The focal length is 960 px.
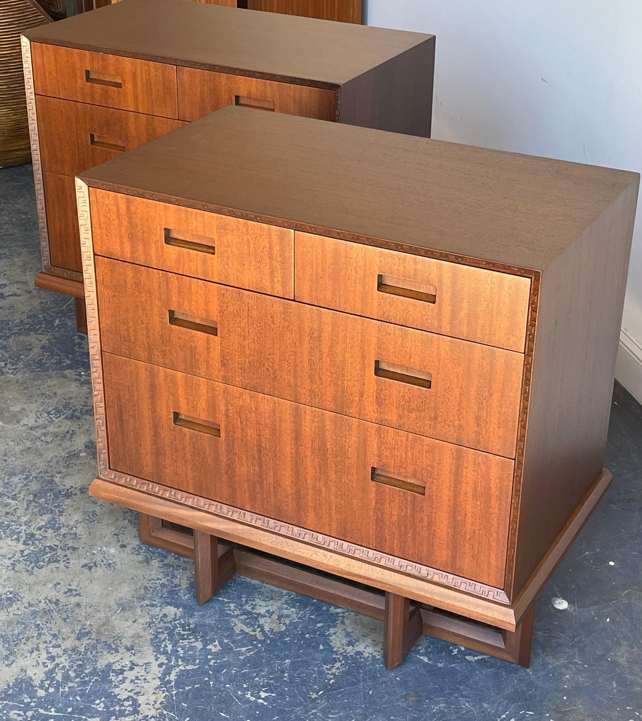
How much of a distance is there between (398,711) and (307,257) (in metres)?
0.81

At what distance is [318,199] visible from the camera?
1614 mm

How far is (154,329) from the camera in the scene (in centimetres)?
176

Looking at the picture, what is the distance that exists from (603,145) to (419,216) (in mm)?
1296

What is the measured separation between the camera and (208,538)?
1.89 meters

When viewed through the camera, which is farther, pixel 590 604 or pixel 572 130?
pixel 572 130

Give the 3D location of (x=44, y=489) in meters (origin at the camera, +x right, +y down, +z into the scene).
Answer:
(-0.65, 0.30, 2.27)

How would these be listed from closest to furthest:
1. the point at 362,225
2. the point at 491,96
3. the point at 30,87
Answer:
1. the point at 362,225
2. the point at 30,87
3. the point at 491,96

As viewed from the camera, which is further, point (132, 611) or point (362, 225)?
point (132, 611)

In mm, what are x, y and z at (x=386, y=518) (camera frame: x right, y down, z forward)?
(115, 275, 1681)

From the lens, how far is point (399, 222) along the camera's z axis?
1.53 m

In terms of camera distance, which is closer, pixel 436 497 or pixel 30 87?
pixel 436 497

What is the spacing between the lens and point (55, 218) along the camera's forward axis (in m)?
2.75

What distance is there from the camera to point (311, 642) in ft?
6.05

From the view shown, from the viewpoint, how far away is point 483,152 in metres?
1.83

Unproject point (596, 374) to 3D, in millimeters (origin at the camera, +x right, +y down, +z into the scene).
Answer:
(509, 25, 1779)

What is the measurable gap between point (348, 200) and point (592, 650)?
96 centimetres

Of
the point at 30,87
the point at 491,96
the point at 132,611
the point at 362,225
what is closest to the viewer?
the point at 362,225

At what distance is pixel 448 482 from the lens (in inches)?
62.6

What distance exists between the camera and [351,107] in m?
2.24

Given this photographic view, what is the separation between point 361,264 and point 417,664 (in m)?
0.78

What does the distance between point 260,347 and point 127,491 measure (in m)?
0.48

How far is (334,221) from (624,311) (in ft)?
4.52
